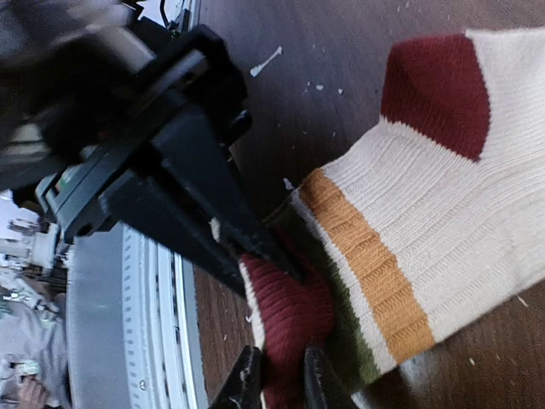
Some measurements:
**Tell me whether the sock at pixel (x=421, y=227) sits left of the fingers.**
no

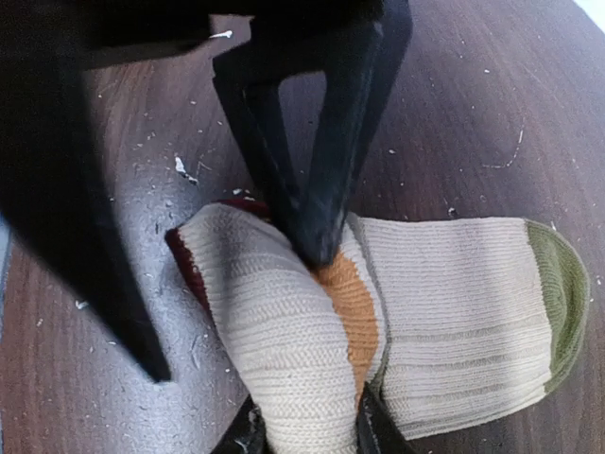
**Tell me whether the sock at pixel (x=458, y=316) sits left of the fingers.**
no

